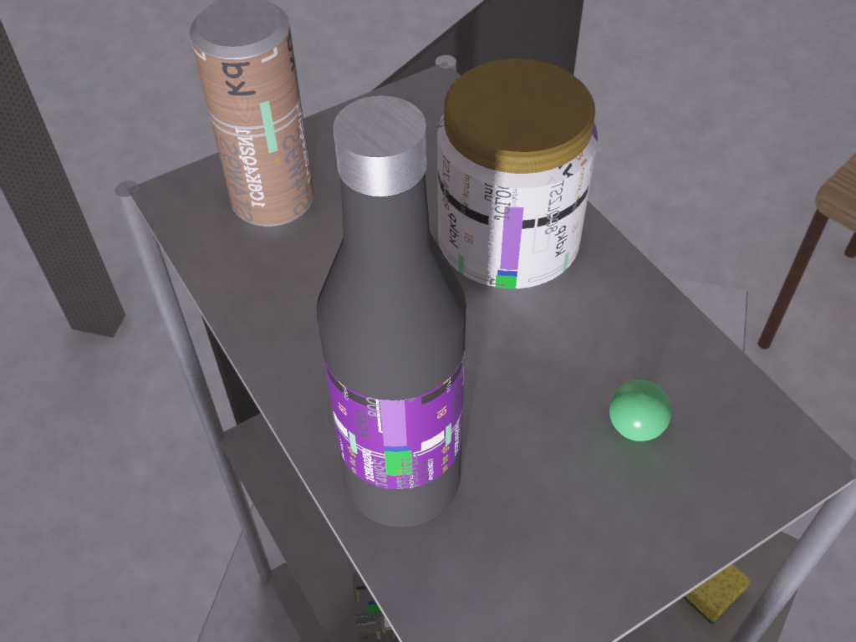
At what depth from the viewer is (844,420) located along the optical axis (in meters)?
2.020

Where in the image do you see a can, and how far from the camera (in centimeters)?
(255,108), 52.1 centimeters

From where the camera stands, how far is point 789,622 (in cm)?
175.5

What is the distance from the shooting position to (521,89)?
511 mm

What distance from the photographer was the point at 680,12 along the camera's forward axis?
2916 mm

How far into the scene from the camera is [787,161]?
8.226ft

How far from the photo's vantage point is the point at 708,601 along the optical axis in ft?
3.479

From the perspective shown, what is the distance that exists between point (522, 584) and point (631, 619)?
52 mm

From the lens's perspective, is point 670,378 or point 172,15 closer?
point 670,378

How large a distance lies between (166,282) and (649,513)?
0.388 meters

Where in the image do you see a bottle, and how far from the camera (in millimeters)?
[392,323], 353 millimeters

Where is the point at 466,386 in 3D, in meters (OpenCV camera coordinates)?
(0.021, 0.036, 0.523)

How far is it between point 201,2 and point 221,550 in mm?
1855

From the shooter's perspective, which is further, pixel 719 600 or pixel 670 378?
pixel 719 600

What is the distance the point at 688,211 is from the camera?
7.872 feet

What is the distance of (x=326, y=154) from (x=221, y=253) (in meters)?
0.106

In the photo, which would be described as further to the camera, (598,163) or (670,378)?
(598,163)

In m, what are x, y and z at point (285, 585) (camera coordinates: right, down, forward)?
(-0.165, 0.306, 1.102)

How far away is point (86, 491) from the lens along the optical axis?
6.352 feet
